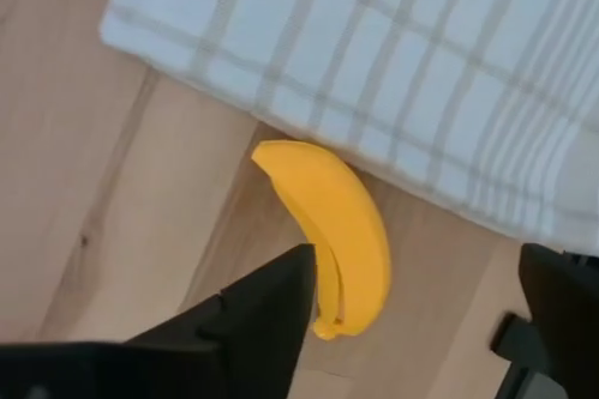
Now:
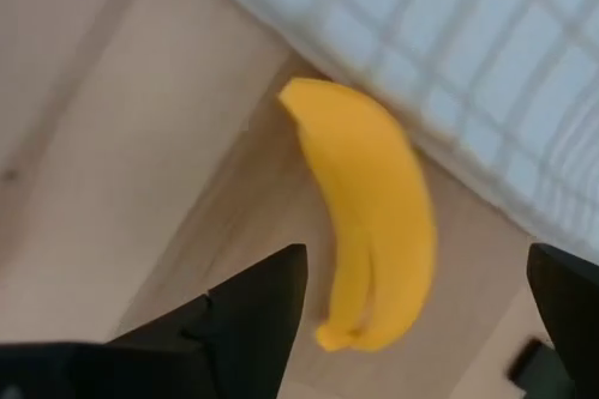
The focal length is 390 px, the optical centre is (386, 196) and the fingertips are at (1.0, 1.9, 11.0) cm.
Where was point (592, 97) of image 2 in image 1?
[504, 109]
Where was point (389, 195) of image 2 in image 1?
[342, 215]
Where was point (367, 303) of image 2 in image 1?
[340, 299]
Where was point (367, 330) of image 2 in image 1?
[345, 318]
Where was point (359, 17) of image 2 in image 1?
[298, 90]
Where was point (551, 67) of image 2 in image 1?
[463, 93]
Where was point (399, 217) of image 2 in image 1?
[353, 229]
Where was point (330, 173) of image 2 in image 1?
[298, 205]
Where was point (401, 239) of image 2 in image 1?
[359, 245]
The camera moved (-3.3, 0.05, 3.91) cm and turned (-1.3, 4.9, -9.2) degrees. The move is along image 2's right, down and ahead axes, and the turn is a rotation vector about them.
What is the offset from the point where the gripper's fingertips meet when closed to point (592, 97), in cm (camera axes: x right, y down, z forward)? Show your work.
Same point in image 1: (504, 109)
Lens distortion: small
Without the rotation = (504, 109) rotated by (1.3, -4.9, 9.2) degrees = (482, 119)
Shift in x = 482 - 592 = -110 px
Pixels from centre = 482 - 386 = 96 px
Depth = (focal length * move right - pixels from centre * move ahead) / shift = (390 * (-3.3) - 96 * 3.91) / (-110) = (-1287 - 375.36) / (-110) = -1662.36 / (-110) = 15.1 cm
Right of the camera = (x - centre x) * depth / focal length = (592 - 386) * 15.1 / 390 = 8.0 cm
Down from the camera = (y - centre y) * depth / focal length = (97 - 196) * 15.1 / 390 = -3.8 cm
From the fingertips = (right, down, depth) - fingertips = (8.0, -3.8, 15.1) - (1.0, 1.9, 11.0) = (7.0, -5.7, 4.1) cm
Would closing now pinch that exact spot? no
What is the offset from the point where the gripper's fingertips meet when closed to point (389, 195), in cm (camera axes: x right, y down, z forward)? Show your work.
Same point in image 1: (342, 215)
Lens distortion: small
Without the rotation = (342, 215) rotated by (1.3, -4.9, 9.2) degrees = (306, 196)
Shift in x = 306 - 389 = -83 px
Pixels from centre = 306 - 386 = -80 px
Depth = (focal length * move right - pixels from centre * move ahead) / shift = (390 * (-3.3) - (-80) * 3.91) / (-83) = (-1287 - (-312.8)) / (-83) = -974.2 / (-83) = 11.7 cm
Right of the camera = (x - centre x) * depth / focal length = (389 - 386) * 11.7 / 390 = 0.1 cm
Down from the camera = (y - centre y) * depth / focal length = (195 - 196) * 11.7 / 390 = 0.0 cm
From the fingertips = (right, down, depth) - fingertips = (0.1, 0.0, 11.7) - (1.0, 1.9, 11.0) = (-0.9, -1.9, 0.7) cm
Would closing now pinch that exact spot? maybe
